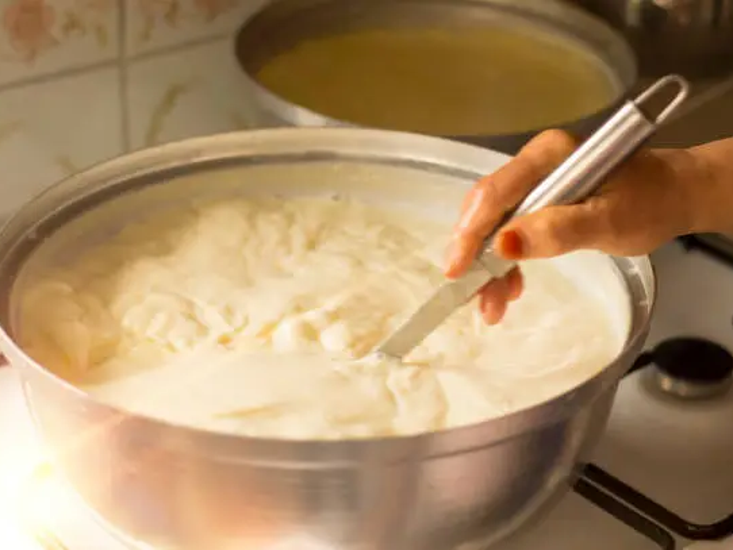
### How long is the yellow liquid in pot seen at [441, 80] physically?
0.260 m

### Which one is less deep in the scene, the yogurt in pot seen at [299, 325] or the yellow liquid in pot seen at [441, 80]?
The yogurt in pot

### What length does the yogurt in pot seen at [299, 325] have?
0.335 m

### Determine the distance from the yogurt in pot seen at [299, 325] to the yellow liquid in pot seen at [441, 80].
0.366 m

